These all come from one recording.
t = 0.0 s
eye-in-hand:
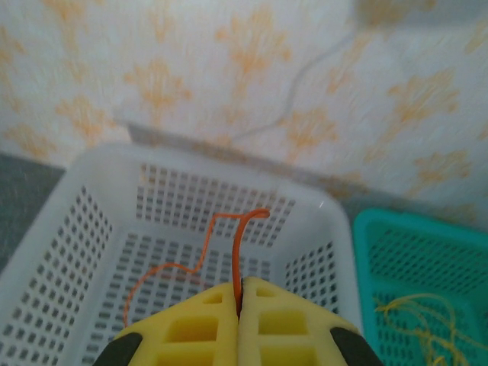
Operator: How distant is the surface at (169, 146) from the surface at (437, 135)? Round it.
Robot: around 26 centimeters
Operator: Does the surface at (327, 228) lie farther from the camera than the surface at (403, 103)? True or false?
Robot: true
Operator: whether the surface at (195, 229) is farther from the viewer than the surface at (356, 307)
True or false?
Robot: true
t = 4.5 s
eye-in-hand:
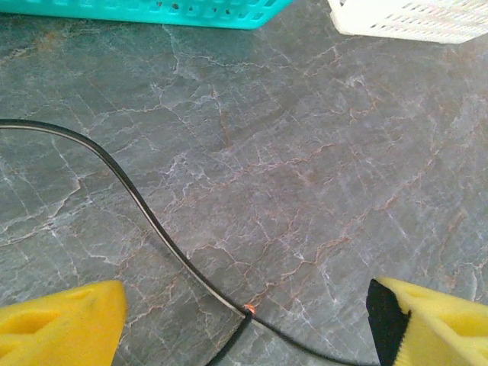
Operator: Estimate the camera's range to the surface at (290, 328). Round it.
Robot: around 15 centimeters
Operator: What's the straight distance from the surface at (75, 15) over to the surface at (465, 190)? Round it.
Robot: around 31 centimeters
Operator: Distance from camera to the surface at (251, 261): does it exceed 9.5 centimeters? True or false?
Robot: true
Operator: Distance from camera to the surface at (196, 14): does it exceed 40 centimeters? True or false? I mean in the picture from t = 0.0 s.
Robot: false
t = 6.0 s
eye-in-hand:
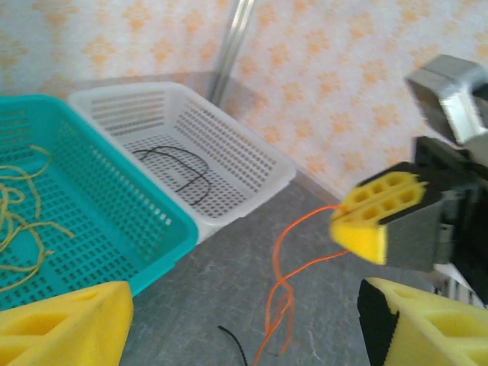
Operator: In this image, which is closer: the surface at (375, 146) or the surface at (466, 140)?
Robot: the surface at (466, 140)
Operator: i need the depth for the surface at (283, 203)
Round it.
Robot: around 65 centimeters
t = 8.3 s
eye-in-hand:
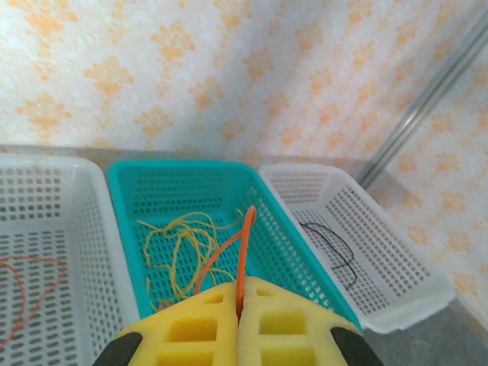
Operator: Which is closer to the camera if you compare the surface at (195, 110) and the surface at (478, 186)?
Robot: the surface at (195, 110)
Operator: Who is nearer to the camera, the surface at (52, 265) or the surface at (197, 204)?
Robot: the surface at (52, 265)
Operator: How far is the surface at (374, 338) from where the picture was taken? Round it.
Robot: around 51 centimeters
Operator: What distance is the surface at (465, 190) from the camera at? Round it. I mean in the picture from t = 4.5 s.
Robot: around 26 centimeters
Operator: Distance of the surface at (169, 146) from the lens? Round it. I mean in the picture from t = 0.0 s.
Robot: around 32 centimeters
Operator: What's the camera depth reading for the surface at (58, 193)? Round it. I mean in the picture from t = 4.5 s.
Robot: around 13 centimeters
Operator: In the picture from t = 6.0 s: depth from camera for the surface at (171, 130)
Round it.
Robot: around 68 centimeters
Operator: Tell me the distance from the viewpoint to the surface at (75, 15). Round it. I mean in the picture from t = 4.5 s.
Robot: around 15 centimeters
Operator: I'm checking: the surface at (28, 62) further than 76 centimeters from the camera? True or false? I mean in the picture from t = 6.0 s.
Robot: false
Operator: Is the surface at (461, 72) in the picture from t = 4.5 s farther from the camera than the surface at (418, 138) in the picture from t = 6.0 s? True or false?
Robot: true
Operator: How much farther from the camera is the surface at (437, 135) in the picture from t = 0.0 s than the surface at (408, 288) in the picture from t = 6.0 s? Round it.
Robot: 19 centimeters
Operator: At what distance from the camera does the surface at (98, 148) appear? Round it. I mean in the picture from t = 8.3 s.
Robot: around 45 centimeters
